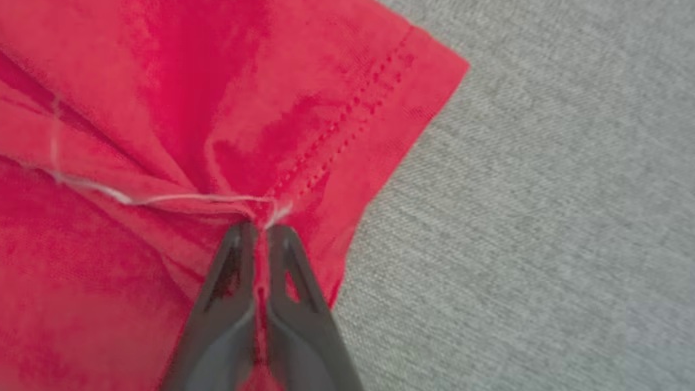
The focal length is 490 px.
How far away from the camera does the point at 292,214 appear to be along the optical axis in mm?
109

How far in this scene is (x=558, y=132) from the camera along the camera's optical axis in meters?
0.14

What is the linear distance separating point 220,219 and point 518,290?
0.247 feet

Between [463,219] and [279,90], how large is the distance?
5.5 cm

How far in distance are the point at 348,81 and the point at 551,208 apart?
0.06 metres

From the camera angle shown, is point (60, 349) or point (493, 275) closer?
point (60, 349)

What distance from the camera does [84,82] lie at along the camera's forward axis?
9.9 centimetres

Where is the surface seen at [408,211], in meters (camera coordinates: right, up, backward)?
(0.014, -0.004, -0.126)

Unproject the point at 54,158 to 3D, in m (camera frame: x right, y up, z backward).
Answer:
(-0.064, 0.008, -0.098)

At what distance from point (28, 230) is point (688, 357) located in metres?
0.17

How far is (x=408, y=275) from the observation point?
124mm

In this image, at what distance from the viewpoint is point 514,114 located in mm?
136

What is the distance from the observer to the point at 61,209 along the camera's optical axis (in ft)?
0.33

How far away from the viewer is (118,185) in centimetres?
9.9

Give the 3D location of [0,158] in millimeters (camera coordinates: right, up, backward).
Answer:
(-78, 8, -98)

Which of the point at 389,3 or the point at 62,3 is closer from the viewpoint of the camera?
the point at 62,3

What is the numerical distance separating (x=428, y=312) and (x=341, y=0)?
0.253ft

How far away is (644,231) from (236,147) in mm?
107

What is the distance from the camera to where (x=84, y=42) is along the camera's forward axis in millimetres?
102

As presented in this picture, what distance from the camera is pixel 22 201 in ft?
0.33
